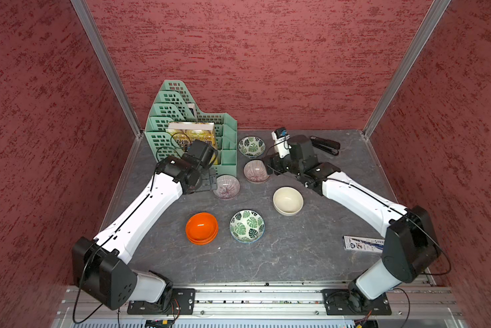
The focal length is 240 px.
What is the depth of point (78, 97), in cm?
82.0
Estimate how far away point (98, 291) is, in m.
0.43
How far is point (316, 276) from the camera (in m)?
0.81
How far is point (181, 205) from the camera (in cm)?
97.4
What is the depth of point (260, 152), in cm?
110.5
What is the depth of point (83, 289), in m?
0.44
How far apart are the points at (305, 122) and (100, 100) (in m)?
0.93
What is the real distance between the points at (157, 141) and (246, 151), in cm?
42.0
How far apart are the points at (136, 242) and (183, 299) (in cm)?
42.0
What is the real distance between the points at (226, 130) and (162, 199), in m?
0.72
